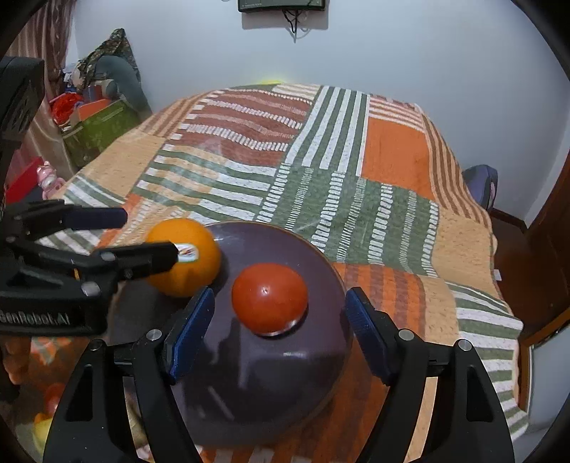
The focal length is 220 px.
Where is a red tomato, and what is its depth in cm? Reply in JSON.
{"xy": [270, 295], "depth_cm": 13.2}
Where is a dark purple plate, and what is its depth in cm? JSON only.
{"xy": [248, 388], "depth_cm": 12.1}
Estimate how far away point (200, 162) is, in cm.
29.4
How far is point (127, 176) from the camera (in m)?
0.28
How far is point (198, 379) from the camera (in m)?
0.13
